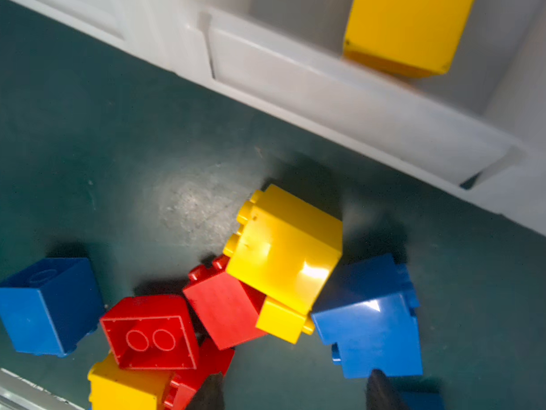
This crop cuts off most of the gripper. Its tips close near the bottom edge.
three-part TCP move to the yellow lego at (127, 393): Left: 8 cm, then down: 6 cm, then forward: 4 cm
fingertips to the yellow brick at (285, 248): 5 cm
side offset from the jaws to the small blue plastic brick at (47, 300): Left: 12 cm
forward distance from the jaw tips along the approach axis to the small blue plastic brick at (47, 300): 6 cm
